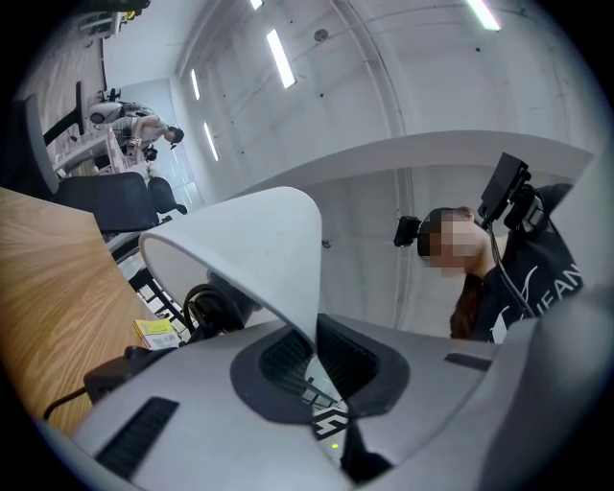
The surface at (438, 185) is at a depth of 61 in.
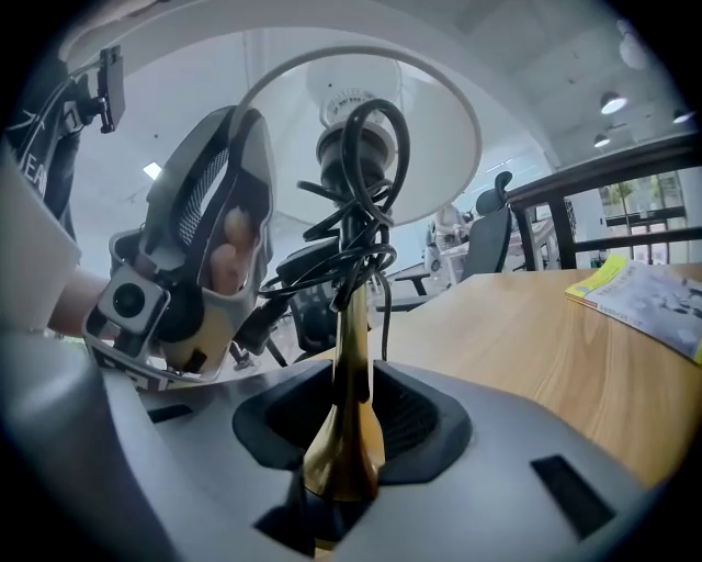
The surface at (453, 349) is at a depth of 9 in.
